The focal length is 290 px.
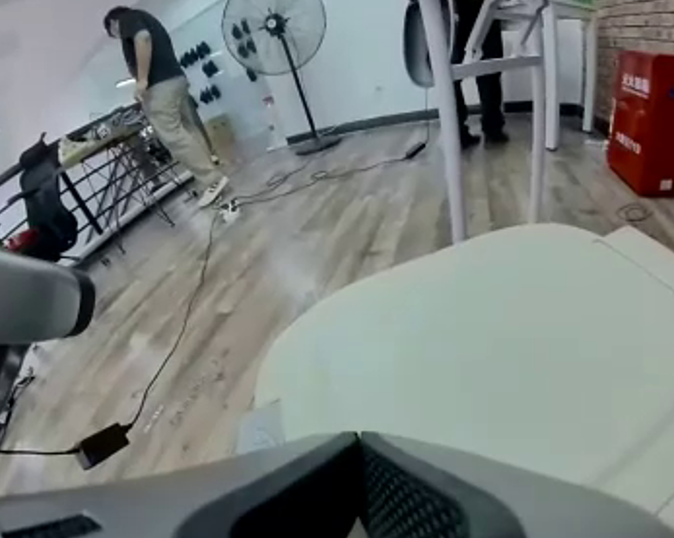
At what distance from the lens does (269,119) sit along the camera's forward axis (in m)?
2.84

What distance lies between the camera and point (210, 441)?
0.57 metres

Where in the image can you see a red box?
(657, 115)

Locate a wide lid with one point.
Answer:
(519, 356)

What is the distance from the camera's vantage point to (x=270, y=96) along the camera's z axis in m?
2.66

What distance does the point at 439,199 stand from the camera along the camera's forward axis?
1115 mm

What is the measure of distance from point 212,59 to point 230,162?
265.4 centimetres

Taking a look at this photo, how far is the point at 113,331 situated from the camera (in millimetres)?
1093

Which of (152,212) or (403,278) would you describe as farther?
(152,212)

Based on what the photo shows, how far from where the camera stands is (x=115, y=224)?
2361 millimetres

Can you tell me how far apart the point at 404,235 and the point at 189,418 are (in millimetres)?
848

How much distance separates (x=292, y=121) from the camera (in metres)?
2.74

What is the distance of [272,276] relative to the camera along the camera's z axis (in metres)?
1.03

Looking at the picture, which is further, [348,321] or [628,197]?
[628,197]

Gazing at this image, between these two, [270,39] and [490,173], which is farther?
[270,39]

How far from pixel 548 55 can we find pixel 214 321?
181.2cm

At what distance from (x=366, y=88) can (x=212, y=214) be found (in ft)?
5.43

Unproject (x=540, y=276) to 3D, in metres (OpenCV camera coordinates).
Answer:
(0.124, 0.003, 0.153)

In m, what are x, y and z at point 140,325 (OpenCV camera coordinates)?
(-0.793, 0.214, 1.056)
